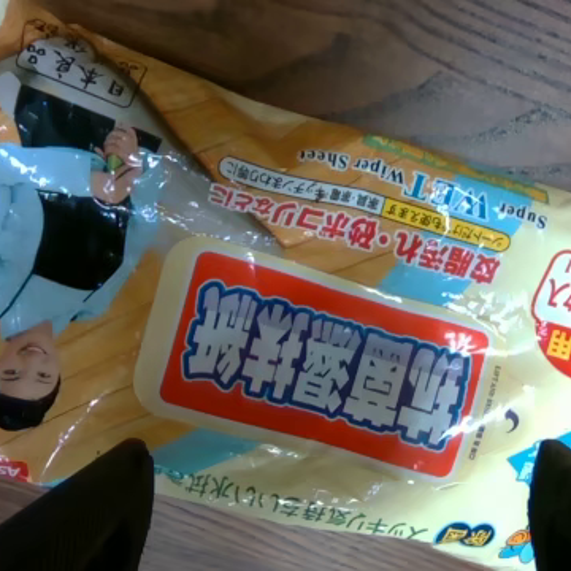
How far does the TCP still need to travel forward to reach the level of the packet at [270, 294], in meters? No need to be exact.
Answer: 0.05
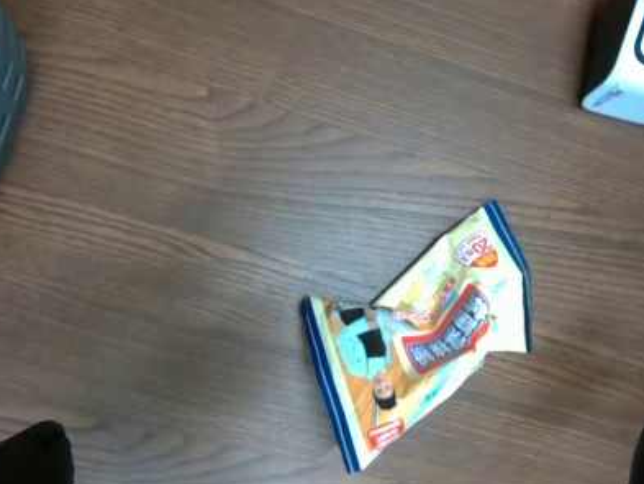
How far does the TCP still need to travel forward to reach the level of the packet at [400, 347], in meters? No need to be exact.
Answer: 0.27
